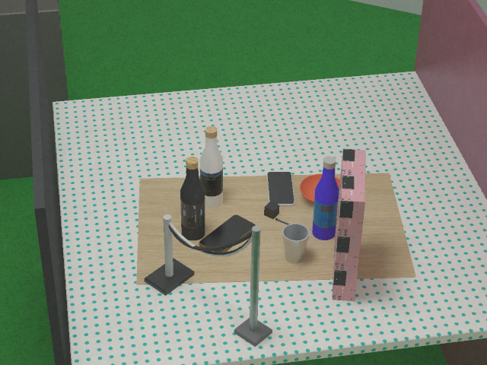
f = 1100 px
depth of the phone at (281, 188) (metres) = 2.91
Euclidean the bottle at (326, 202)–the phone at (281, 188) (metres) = 0.25
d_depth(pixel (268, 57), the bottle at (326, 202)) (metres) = 2.05
